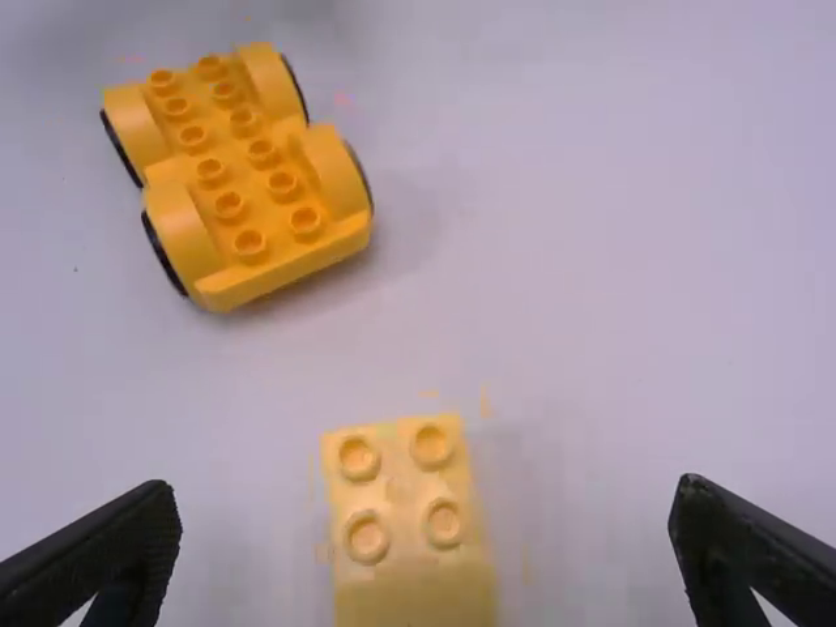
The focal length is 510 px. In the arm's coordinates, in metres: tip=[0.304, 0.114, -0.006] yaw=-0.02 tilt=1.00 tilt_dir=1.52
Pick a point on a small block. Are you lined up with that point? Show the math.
Small block: pixel (408, 589)
Where the gripper would land if it went straight down: (422, 514)
Offset right in the picture ≈ -0.003 m
Offset up in the picture ≈ -0.013 m
Picture right, in the arm's axes = (cos(yaw), sin(yaw)) = (cos(-0.02), sin(-0.02)) = (1.000, -0.020)
Picture up, in the arm's axes = (-sin(yaw), cos(yaw)) = (0.020, 1.000)
Move = offset right · picture right + offset up · picture up = -0.003 · (1.000, -0.020) + (-0.013) · (0.020, 1.000) = (-0.003, -0.013) m
Goal = tip + move = (0.304, 0.114) + (-0.003, -0.013) = (0.301, 0.101) m
Length of the move = √((-0.003)² + (-0.013)²) = 0.013 m
Lined up (within 0.02 m)? 0.013 < 0.02, so yes
